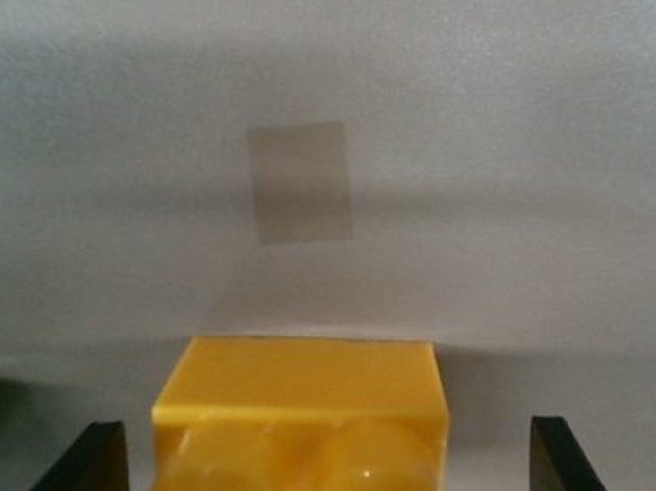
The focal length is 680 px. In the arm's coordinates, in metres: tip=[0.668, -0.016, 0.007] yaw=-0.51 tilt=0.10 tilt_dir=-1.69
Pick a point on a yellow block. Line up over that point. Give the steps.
Yellow block: pixel (285, 435)
Where the gripper would land: (332, 432)
Gap right in the image ≈ -0.009 m
Gap up in the image ≈ 0.011 m
Image right, in the arm's axes = (cos(yaw), sin(yaw)) = (cos(-0.51), sin(-0.51)) = (0.873, -0.488)
Image up, in the arm's axes = (-sin(yaw), cos(yaw)) = (0.488, 0.873)
Move = gap right × image right + gap up × image up = -0.009 × (0.873, -0.488) + 0.011 × (0.488, 0.873) = (-0.002, 0.014) m
Target = tip + move = (0.668, -0.016) + (-0.002, 0.014) = (0.666, -0.002) m
Distance to move = √((-0.002)² + 0.014²) = 0.014 m
Lined up before moving (within 0.02 m)? 0.014 < 0.02, so yes
